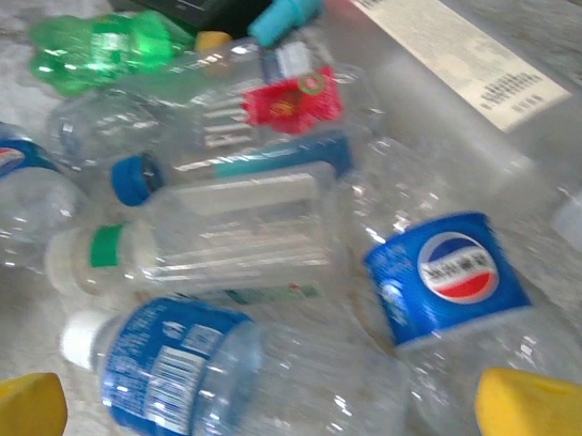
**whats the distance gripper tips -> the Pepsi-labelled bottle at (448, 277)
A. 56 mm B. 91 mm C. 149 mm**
B

